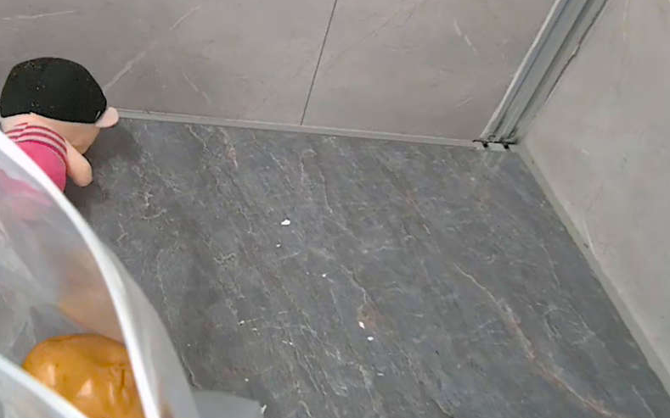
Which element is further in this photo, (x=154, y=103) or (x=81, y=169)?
(x=154, y=103)

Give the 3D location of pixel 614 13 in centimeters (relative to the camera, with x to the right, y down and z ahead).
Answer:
(30.0, -20.7, 72.9)

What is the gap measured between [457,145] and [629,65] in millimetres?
191

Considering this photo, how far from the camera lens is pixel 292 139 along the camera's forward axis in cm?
70.9

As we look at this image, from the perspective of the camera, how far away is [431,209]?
68.4cm

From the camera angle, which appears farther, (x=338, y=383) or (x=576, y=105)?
(x=576, y=105)

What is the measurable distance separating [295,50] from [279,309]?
0.344 m

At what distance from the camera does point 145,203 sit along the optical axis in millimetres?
568

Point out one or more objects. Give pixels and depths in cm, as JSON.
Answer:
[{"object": "plush toy", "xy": [53, 117], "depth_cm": 52.2}]

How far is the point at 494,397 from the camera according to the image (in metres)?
0.531

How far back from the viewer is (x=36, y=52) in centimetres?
65.9

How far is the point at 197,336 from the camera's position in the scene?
1.579ft

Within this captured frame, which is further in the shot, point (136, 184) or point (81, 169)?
point (136, 184)

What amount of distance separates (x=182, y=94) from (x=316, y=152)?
0.200 metres

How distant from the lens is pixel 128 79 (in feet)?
2.327

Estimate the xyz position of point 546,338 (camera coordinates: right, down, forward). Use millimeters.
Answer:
(186, 112, 595)

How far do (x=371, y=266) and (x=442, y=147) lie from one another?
238 millimetres

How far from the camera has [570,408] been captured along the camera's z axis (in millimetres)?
547
